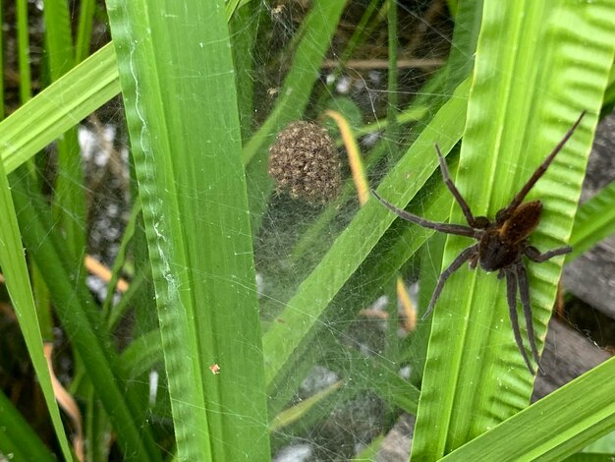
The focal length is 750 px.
[request] Jaw opening for the brown egg sac, in inches? Reply in plain English.
[reply] The width across the brown egg sac works out to 0.7 inches.
[request] How long is the brown spider at (497, 243) in actual size, in inches? Reply in plain English.
[reply] End to end, the brown spider at (497, 243) spans about 2.1 inches.
[request] Distance of the brown spider at (497, 243) from the lens, in inches? Reply in plain English.
[reply] From where the picture was taken, the brown spider at (497, 243) is about 6.4 inches away.
[request] Quick one: depth of the brown egg sac, in inches? Reply in plain English.
[reply] Looking through the camera, the brown egg sac is about 7.9 inches away.
